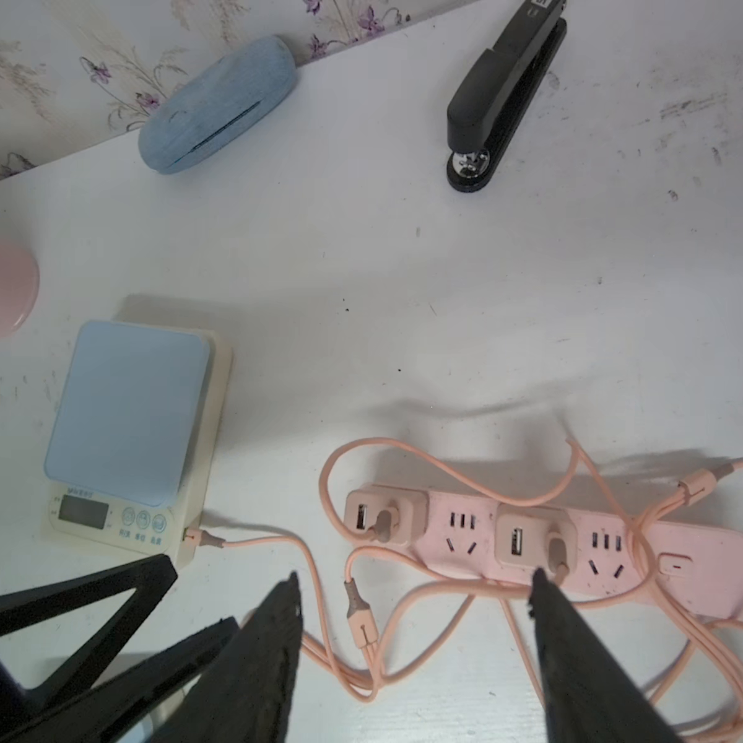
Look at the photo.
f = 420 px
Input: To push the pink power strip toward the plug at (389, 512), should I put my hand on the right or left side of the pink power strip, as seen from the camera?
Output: right
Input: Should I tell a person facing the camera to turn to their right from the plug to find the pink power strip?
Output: no
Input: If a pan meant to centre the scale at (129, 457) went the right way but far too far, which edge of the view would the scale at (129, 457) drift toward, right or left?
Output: right
